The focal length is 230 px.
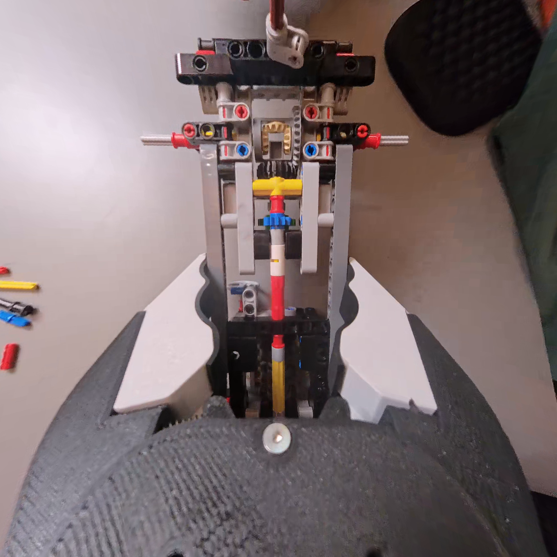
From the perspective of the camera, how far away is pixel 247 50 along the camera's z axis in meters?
0.10

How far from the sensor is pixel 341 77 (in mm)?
105

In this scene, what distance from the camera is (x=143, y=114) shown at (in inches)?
6.87

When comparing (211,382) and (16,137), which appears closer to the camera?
(211,382)

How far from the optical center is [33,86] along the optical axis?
16.1cm

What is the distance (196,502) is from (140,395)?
0.102ft

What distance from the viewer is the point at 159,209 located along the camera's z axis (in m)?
0.17

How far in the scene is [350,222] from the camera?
0.20 m

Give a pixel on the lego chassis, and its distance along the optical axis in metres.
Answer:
(276, 186), 0.116 metres

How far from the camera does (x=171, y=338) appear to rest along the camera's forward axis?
0.08 meters

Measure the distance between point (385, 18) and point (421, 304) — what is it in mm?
277

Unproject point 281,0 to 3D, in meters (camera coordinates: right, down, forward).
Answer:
(0.001, -0.093, 0.078)

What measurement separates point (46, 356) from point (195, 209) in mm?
136

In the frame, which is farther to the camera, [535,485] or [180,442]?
[535,485]

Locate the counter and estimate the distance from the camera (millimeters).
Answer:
[90,150], 165 millimeters

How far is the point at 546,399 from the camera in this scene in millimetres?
227

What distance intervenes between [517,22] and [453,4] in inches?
3.03

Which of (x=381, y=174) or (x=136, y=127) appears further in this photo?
(x=381, y=174)

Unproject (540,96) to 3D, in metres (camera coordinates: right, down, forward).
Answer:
(0.218, -0.151, 0.195)
